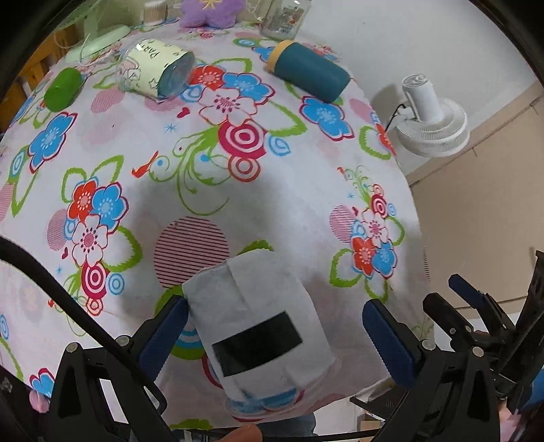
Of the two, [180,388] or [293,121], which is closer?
[180,388]

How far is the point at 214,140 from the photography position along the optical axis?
177 millimetres

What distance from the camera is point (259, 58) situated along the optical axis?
24.6 centimetres

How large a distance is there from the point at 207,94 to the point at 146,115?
0.243 feet

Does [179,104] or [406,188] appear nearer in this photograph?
[179,104]

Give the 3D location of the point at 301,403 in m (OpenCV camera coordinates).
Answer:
(0.023, 0.141, 0.135)

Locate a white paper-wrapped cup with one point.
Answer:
(258, 320)

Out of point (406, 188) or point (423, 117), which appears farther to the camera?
point (423, 117)

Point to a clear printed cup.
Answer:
(156,68)

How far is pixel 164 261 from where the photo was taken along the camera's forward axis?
138mm

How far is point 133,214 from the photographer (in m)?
0.139

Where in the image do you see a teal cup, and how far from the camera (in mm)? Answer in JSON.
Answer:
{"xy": [309, 71], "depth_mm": 209}

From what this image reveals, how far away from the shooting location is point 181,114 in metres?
0.175

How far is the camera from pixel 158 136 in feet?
0.531

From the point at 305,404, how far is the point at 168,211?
19.8cm

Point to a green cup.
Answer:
(63, 89)

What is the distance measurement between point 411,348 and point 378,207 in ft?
0.611

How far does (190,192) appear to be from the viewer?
6.23 inches

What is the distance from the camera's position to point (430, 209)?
35.62 inches

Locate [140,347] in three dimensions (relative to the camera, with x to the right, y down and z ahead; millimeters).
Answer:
(-52, 43, 61)

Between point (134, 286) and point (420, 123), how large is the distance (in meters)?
0.786
